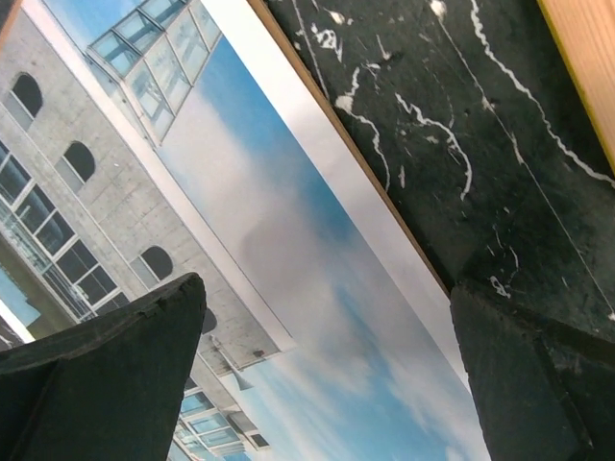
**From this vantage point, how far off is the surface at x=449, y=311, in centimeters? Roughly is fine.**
It's roughly 15 cm from the lens.

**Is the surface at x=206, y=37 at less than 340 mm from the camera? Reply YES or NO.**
YES

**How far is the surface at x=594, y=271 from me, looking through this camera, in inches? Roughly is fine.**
Estimated at 5 in.

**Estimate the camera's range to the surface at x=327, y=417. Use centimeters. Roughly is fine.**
About 20 cm.

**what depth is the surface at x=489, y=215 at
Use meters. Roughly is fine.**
Its depth is about 0.13 m.

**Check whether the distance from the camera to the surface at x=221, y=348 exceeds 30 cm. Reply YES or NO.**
NO

